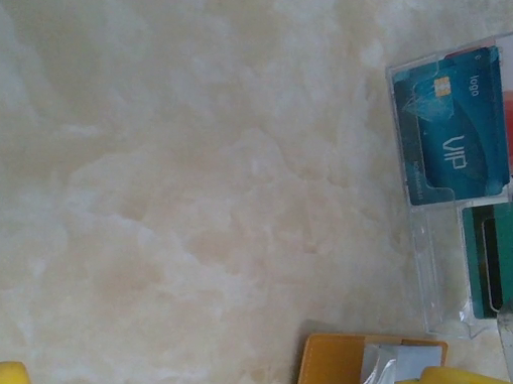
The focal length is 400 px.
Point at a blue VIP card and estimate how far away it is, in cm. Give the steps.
Location: (450, 103)
Edges: (444, 58), (461, 198)
Size in pixels = √((461 - 444)² + (198 - 58)²) = 141 px
Actual size ≈ 9.0 cm
Distance = focal length × actual size / size in pixels = 400 × 9.0 / 141 = 25.5 cm
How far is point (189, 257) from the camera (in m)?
0.18
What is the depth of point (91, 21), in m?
0.16
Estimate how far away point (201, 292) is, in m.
0.19
